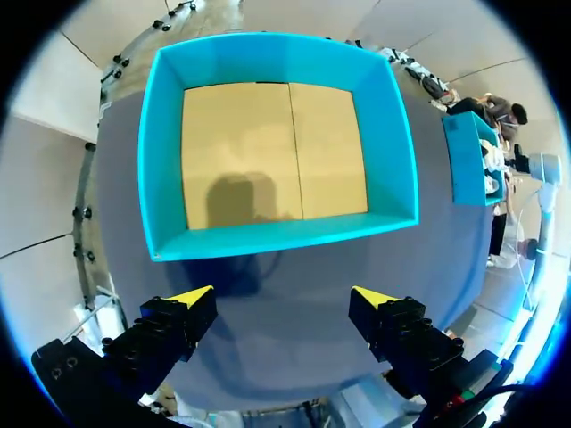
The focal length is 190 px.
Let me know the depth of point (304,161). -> ~33.5 cm.
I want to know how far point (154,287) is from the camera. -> ~30.7 cm.
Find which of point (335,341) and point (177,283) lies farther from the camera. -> Point (335,341).
